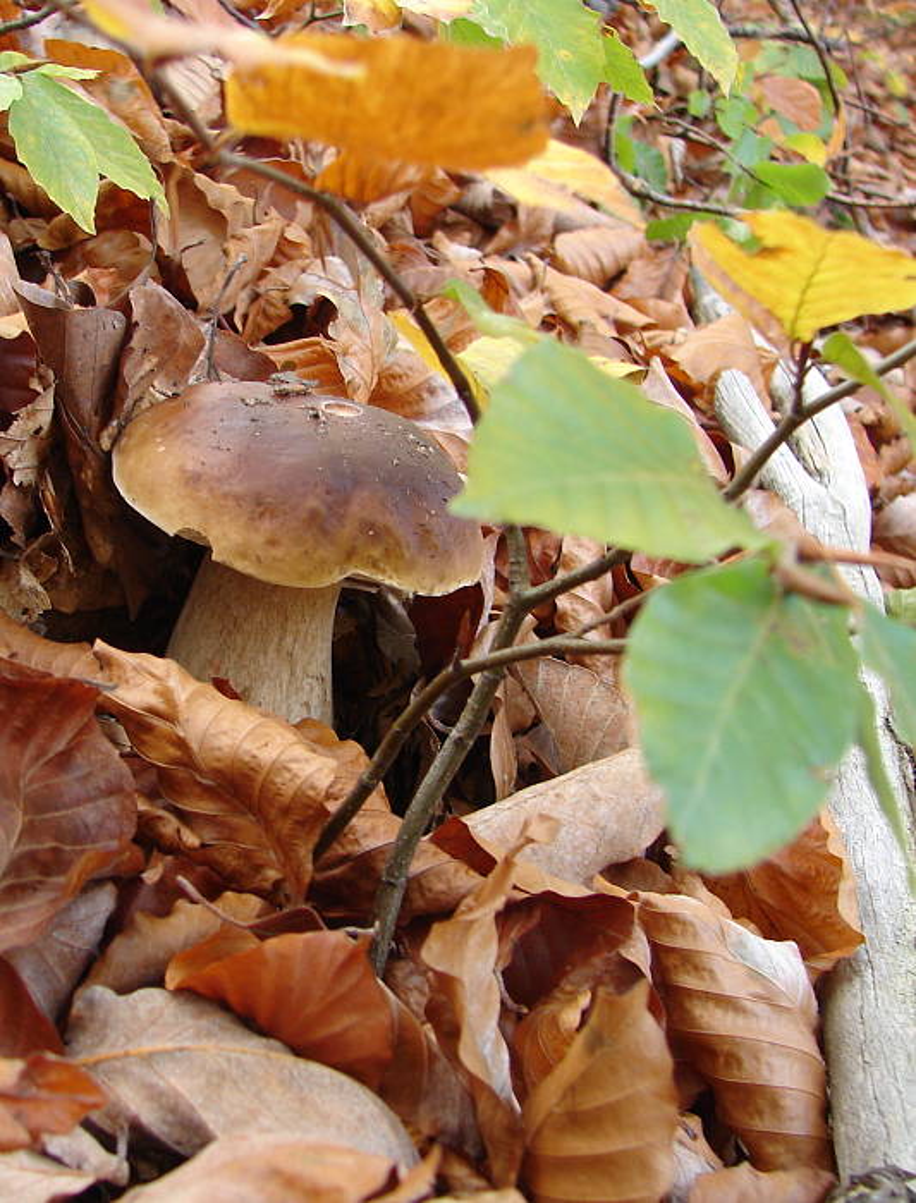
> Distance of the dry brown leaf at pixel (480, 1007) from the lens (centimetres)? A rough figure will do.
I'd estimate 35 cm.
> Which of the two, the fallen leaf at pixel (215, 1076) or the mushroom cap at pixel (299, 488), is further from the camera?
The mushroom cap lies farther out.
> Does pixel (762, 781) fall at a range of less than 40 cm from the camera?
yes
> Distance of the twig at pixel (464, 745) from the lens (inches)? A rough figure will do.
About 15 in from the camera.
